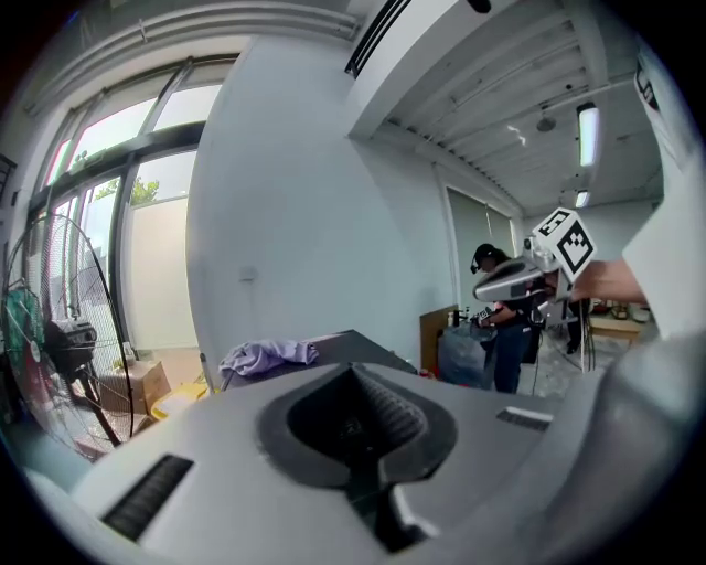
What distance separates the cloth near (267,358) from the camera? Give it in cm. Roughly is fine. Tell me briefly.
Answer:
In this image, the depth of the cloth near (267,358) is roughly 56cm.
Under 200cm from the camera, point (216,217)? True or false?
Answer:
True
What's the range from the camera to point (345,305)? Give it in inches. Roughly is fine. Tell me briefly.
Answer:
The depth of point (345,305) is 46in.
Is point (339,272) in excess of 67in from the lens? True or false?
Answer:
False
